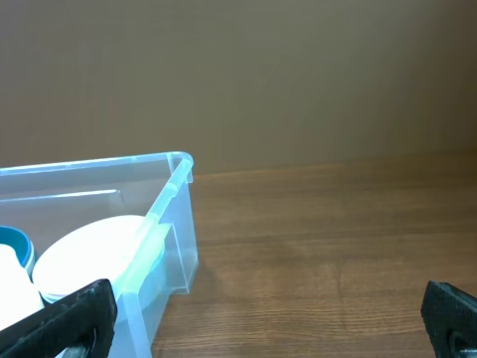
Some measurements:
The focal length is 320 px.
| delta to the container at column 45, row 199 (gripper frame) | left by 28.5 cm, down by 11.4 cm, forward by 26.9 cm |
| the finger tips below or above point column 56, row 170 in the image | below |
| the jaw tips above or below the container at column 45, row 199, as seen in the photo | below |
